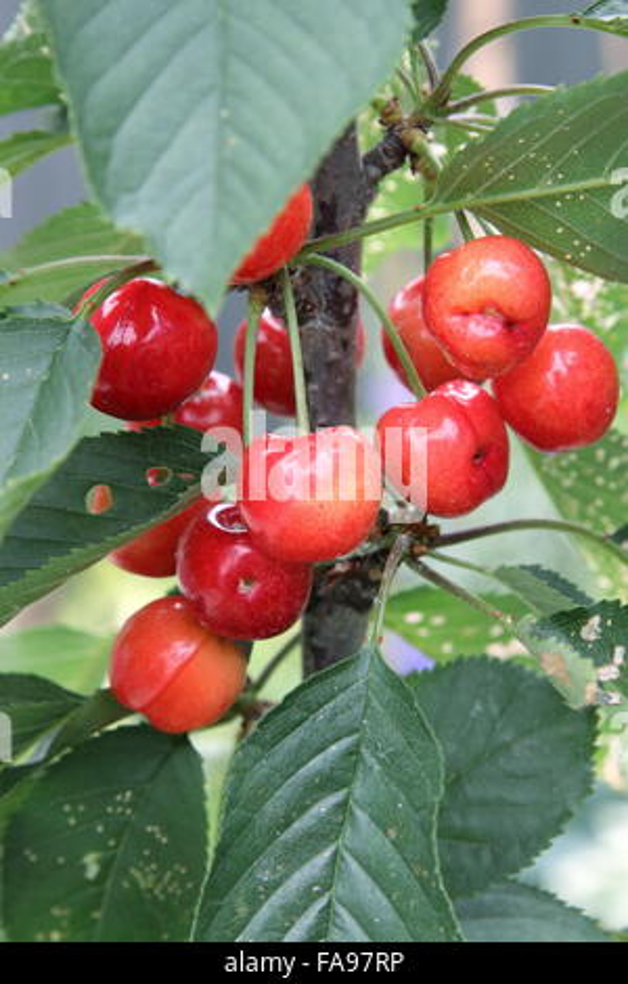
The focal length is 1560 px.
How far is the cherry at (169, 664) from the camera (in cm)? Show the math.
Edge pixels: (124, 624), (227, 713)
Actual span ≈ 2.4 cm
Apparent span = √((227 − 124)² + (713 − 624)²) = 136 px
Depth = focal length × actual span ÷ apparent span = 1560 × 2.4 ÷ 136 = 27.5 cm
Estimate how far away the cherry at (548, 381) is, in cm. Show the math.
Edge pixels: (520, 437), (608, 349)
Actual span ≈ 2.1 cm
Apparent span = √((608 − 520)² + (437 − 349)²) = 124 px
Depth = focal length × actual span ÷ apparent span = 1560 × 2.1 ÷ 124 = 26.4 cm
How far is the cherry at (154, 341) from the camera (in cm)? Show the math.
Edge pixels: (150, 278), (150, 421)
Actual span ≈ 2.3 cm
Apparent span = 421 − 278 = 143 px
Depth = focal length × actual span ÷ apparent span = 1560 × 2.3 ÷ 143 = 25.1 cm
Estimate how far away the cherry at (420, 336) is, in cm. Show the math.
Edge pixels: (399, 291), (436, 388)
Actual span ≈ 1.9 cm
Apparent span = √((436 − 399)² + (388 − 291)²) = 104 px
Depth = focal length × actual span ÷ apparent span = 1560 × 1.9 ÷ 104 = 28.5 cm
